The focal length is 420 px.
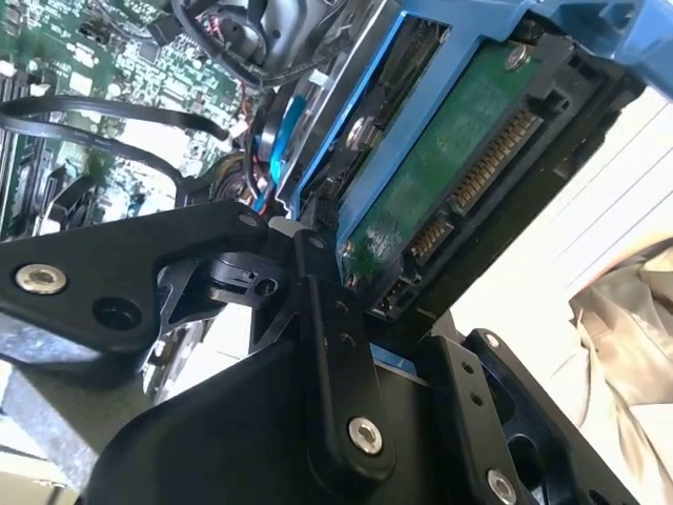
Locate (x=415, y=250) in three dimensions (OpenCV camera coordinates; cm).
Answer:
(2.0, 0.0, 10.3)

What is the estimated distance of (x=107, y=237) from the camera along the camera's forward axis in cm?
7.8

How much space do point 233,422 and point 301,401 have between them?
0.013m

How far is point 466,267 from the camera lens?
98 millimetres

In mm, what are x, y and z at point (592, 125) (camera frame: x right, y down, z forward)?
(49, -24, 79)

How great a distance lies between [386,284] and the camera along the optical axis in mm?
105

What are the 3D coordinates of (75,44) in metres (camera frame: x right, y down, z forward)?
(-0.180, -0.143, 0.285)

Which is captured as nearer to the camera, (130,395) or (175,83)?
(130,395)

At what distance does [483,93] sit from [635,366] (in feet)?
2.072

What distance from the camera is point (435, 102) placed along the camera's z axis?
0.352ft

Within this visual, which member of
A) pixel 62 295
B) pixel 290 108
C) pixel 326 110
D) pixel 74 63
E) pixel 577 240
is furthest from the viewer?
pixel 577 240

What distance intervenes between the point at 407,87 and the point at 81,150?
0.971 ft

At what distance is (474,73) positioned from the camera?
0.325 ft

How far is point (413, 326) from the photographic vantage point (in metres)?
0.109

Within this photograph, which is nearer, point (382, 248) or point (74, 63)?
point (382, 248)

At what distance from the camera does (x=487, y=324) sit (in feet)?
1.556

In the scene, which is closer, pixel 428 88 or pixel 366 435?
pixel 366 435

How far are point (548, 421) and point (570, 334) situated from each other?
0.561 m

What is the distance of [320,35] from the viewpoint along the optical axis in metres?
0.224

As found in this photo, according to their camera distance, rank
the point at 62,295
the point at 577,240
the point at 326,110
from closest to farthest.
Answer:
the point at 62,295
the point at 326,110
the point at 577,240

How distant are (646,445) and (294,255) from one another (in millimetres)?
589

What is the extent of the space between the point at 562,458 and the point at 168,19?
0.987 feet

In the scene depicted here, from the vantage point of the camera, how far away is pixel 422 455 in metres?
0.076
